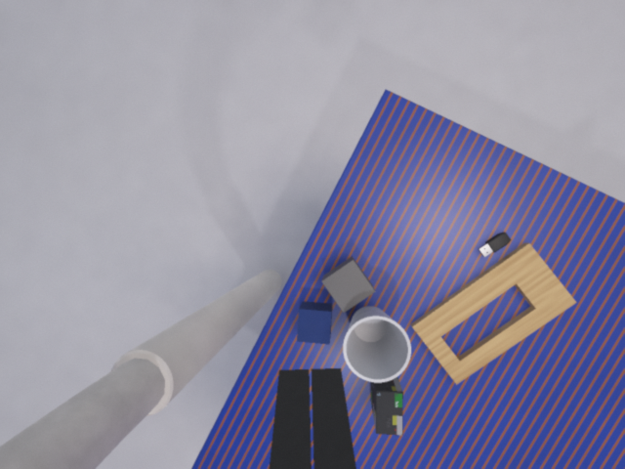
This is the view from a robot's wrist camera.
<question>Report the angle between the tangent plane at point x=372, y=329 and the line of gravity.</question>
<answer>roughly 90 degrees</answer>
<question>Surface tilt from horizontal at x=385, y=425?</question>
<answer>roughly 0 degrees</answer>
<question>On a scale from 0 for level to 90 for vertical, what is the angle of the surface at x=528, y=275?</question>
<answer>roughly 0 degrees</answer>
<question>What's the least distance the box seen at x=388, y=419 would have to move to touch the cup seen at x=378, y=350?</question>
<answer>roughly 18 millimetres</answer>
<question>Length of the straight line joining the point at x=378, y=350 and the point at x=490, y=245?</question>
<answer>roughly 186 millimetres</answer>
